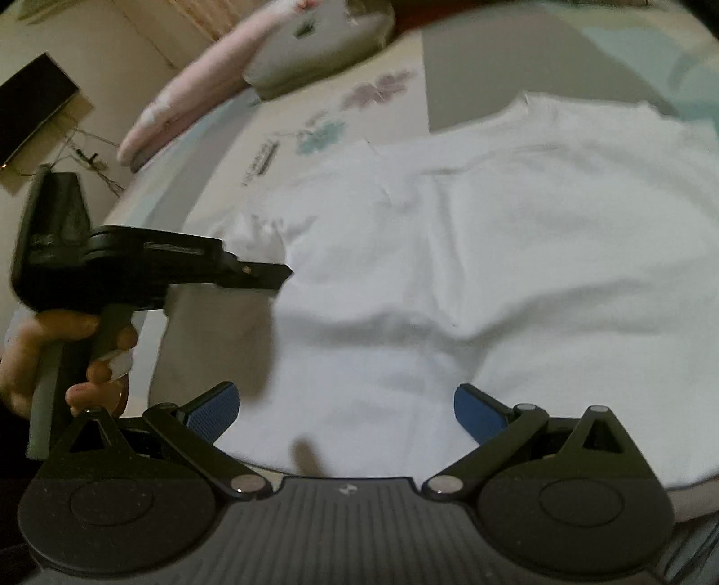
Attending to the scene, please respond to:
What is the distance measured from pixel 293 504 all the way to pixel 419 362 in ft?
0.390

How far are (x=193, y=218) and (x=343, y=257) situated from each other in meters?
0.337

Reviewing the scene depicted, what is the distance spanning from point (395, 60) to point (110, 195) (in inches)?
74.33

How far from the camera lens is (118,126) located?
1.571m

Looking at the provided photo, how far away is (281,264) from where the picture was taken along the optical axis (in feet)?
0.819

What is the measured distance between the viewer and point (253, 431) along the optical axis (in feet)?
0.635

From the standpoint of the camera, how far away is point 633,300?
111mm

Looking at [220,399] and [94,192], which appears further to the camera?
[94,192]

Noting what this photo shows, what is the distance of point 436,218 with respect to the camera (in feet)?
0.630

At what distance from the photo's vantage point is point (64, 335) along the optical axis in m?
0.143

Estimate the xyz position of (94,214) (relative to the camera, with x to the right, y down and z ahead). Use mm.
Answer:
(-1445, -526, 1460)

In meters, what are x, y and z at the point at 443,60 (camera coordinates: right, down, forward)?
(0.123, -0.315, 0.333)

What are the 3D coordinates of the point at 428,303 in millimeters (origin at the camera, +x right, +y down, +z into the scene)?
(41, -2, 166)

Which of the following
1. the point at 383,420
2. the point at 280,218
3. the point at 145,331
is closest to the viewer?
the point at 383,420

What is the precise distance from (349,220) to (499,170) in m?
0.105

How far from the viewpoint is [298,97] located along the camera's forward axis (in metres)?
0.513

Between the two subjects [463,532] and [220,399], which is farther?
[220,399]

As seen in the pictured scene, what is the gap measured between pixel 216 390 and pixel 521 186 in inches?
7.22

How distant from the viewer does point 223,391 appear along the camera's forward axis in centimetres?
11.3

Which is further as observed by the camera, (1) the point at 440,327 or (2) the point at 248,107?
(2) the point at 248,107

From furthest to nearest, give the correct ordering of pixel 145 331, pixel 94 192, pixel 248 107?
pixel 94 192 → pixel 248 107 → pixel 145 331

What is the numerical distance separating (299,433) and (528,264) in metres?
0.149

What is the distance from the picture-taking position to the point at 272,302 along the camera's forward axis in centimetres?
22.7
